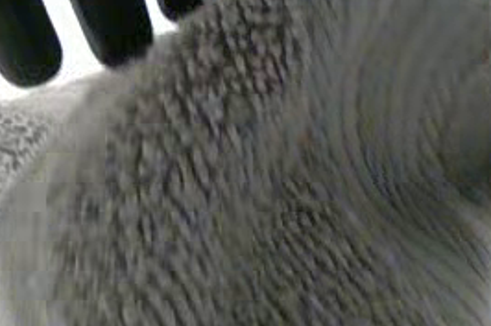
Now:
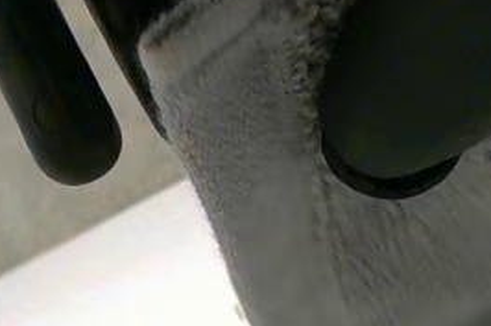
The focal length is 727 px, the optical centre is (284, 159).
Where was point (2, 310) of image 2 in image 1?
out of view
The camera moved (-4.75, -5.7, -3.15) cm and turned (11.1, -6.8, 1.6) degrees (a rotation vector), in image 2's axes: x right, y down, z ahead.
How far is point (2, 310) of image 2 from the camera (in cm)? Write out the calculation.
In image 1: out of view, so can't triangulate
Depth by eye ≈ 63.1 cm
